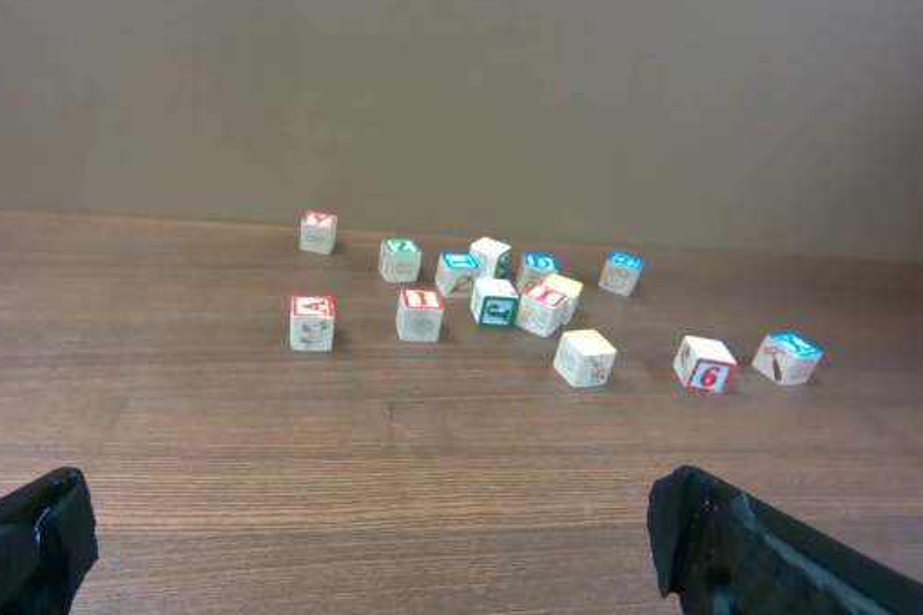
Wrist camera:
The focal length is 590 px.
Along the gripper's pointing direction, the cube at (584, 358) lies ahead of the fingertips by 285 millimeters.
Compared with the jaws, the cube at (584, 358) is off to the right.
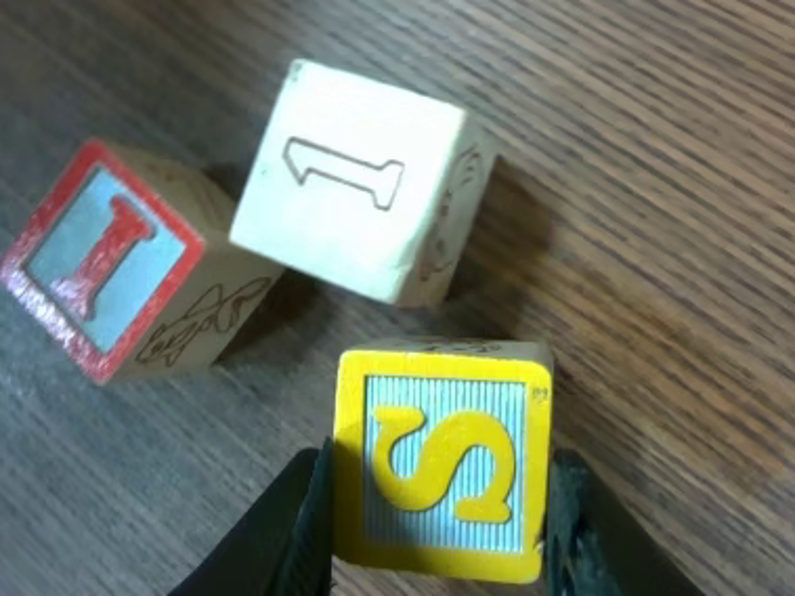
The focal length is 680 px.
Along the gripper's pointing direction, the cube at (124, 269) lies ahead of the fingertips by 23 millimeters.
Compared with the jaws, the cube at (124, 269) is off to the left.
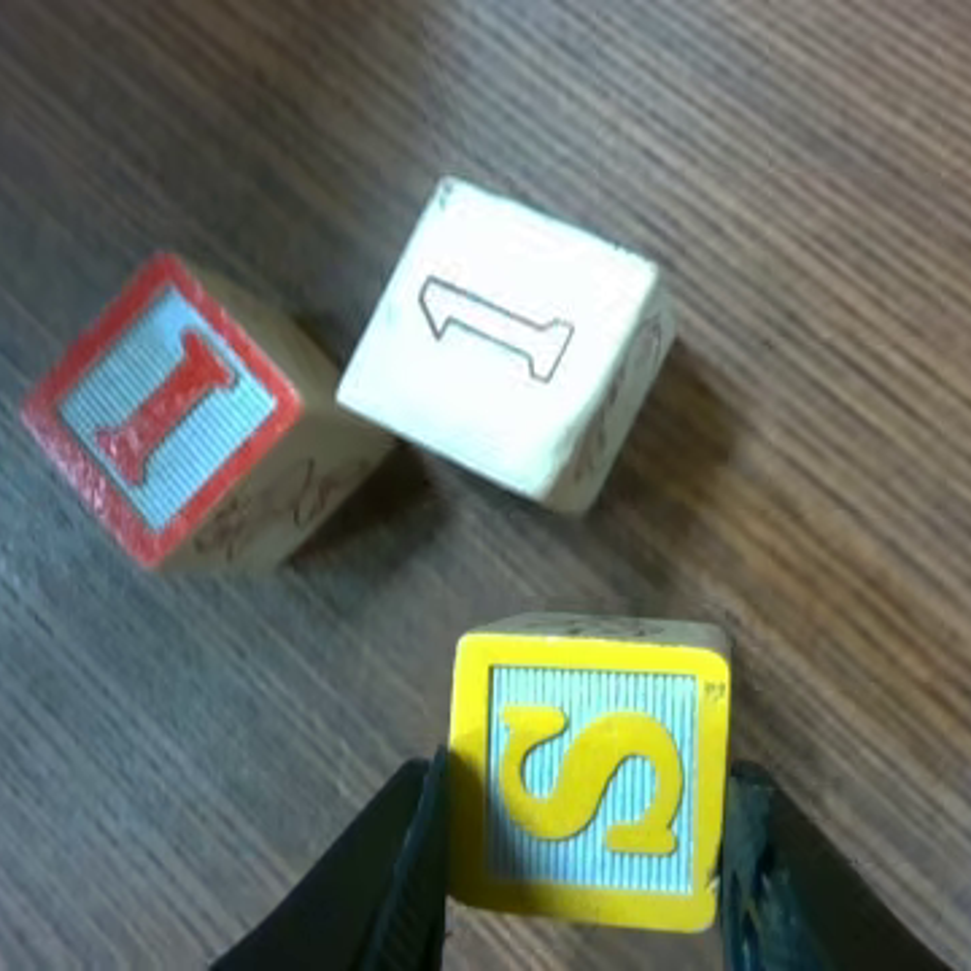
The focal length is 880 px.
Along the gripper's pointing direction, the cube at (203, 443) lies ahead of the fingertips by 26 millimeters.
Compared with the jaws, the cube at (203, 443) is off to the left.
